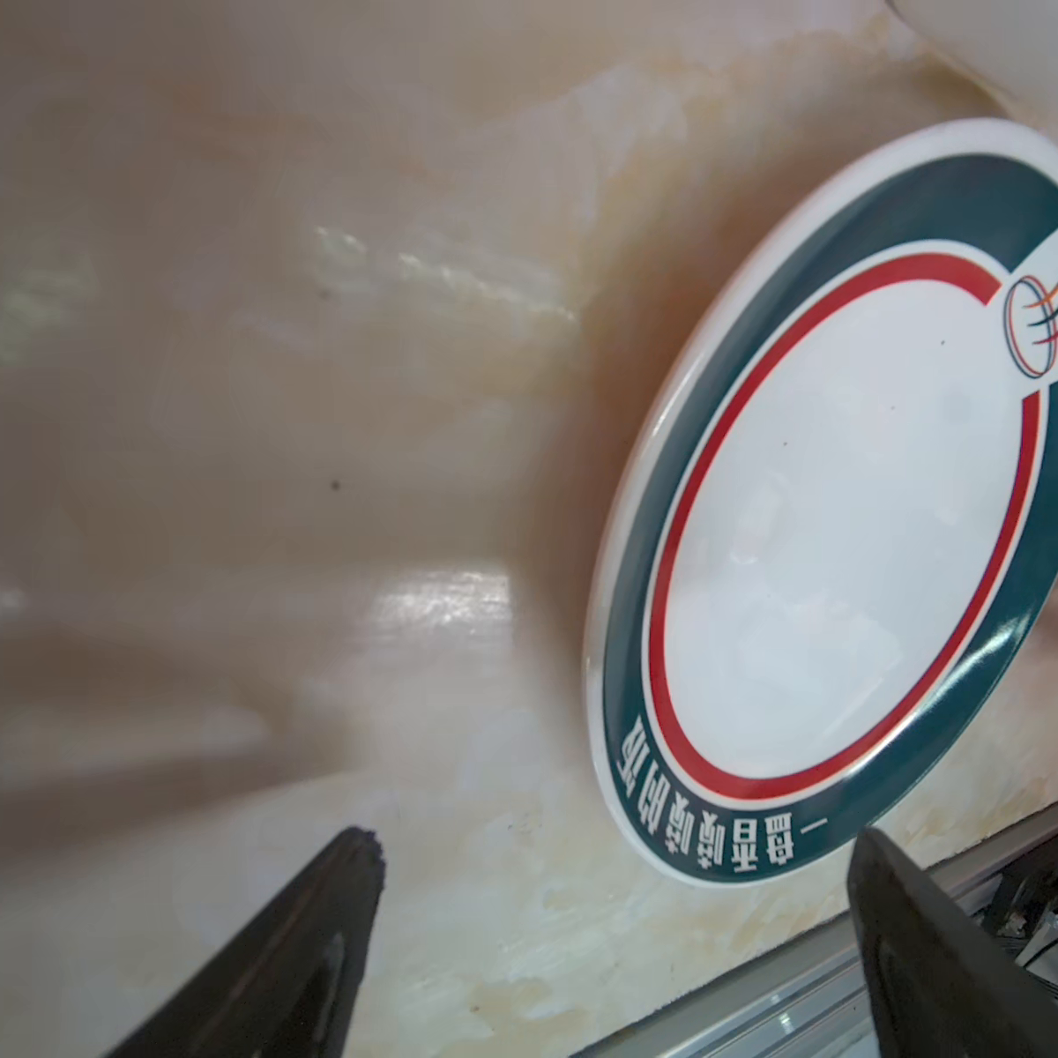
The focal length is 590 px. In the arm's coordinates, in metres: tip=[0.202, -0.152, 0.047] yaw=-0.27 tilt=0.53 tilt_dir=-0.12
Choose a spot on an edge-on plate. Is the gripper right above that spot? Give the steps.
Edge-on plate: at (962, 211)
Where the gripper would land: (511, 710)
Error right in the picture ≈ 0.099 m
Error up in the picture ≈ 0.091 m
Picture right, in the arm's axes = (cos(yaw), sin(yaw)) = (cos(-0.27), sin(-0.27)) = (0.964, -0.267)
Picture up, in the arm's axes = (-sin(yaw), cos(yaw)) = (0.267, 0.964)
Move = error right × picture right + error up × picture up = 0.099 × (0.964, -0.267) + 0.091 × (0.267, 0.964) = (0.120, 0.061) m
New position = tip + move = (0.202, -0.152) + (0.120, 0.061) = (0.322, -0.091) m
Distance to move = √(0.120² + 0.061²) = 0.135 m
Lined up (within 0.02 m)? 0.135 ≥ 0.02, so no
